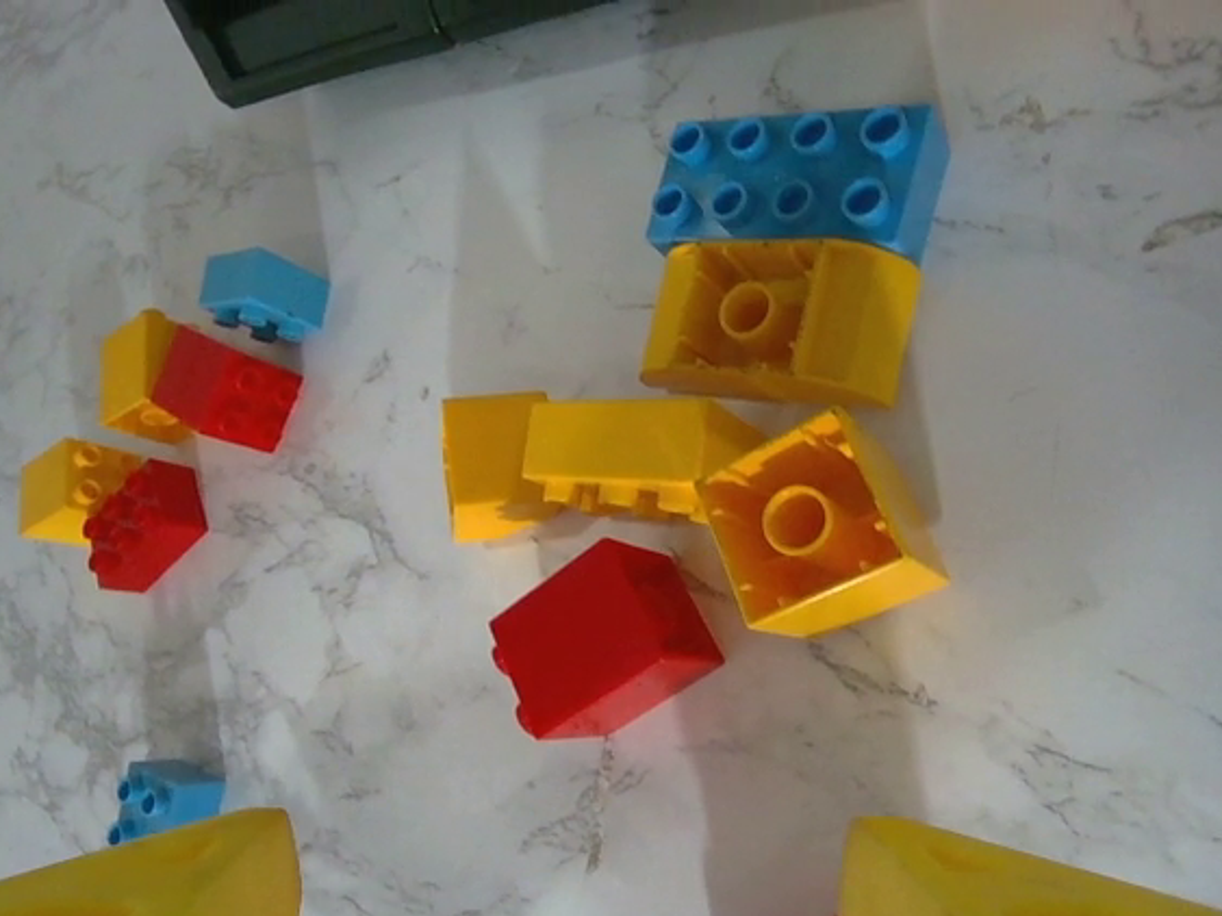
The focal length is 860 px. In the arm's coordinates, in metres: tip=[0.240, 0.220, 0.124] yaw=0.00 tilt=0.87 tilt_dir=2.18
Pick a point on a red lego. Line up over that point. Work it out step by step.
Red lego: at (604, 639)
Where the gripper would land: (864, 801)
Gap right in the image: about -0.044 m
Gap up in the image: about 0.035 m
Image right, in the arm's axes = (cos(yaw), sin(yaw)) = (cos(0.00), sin(0.00)) = (1.000, 0.000)
Image up, in the arm's axes = (-sin(yaw), cos(yaw)) = (0.000, 1.000)
Move = gap right * image right + gap up * image up = -0.044 * (1.000, 0.000) + 0.035 * (0.000, 1.000) = (-0.044, 0.035) m
New position = tip + move = (0.240, 0.220) + (-0.044, 0.035) = (0.196, 0.255) m
Length of the move = sqrt((-0.044)^2 + 0.035^2) = 0.056 m
Lined up before moving (within 0.02 m)? 0.056 >= 0.02, so no
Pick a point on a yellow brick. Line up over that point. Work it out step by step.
Yellow brick: at (793, 320)
Where the gripper would land: (864, 801)
Gap right in the image: about -0.001 m
Gap up in the image: about 0.104 m
Image right, in the arm's axes = (cos(yaw), sin(yaw)) = (cos(0.00), sin(0.00)) = (1.000, 0.000)
Image up, in the arm's axes = (-sin(yaw), cos(yaw)) = (0.000, 1.000)
Move = gap right * image right + gap up * image up = -0.001 * (1.000, 0.000) + 0.104 * (0.000, 1.000) = (-0.001, 0.104) m
New position = tip + move = (0.240, 0.220) + (-0.001, 0.104) = (0.239, 0.324) m
Length of the move = sqrt((-0.001)^2 + 0.104^2) = 0.104 m
Lined up before moving (within 0.02 m)? 0.104 >= 0.02, so no
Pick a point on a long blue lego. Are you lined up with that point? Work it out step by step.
Long blue lego: at (856, 174)
Where the gripper would land: (864, 801)
Gap right in the image: about 0.016 m
Gap up in the image: about 0.132 m
Image right, in the arm's axes = (cos(yaw), sin(yaw)) = (cos(0.00), sin(0.00)) = (1.000, 0.000)
Image up, in the arm's axes = (-sin(yaw), cos(yaw)) = (0.000, 1.000)
Move = gap right * image right + gap up * image up = 0.016 * (1.000, 0.000) + 0.132 * (0.000, 1.000) = (0.016, 0.132) m
New position = tip + move = (0.240, 0.220) + (0.016, 0.132) = (0.256, 0.352) m
Length of the move = sqrt(0.016^2 + 0.132^2) = 0.133 m
Lined up (within 0.02 m)? 0.133 >= 0.02, so no
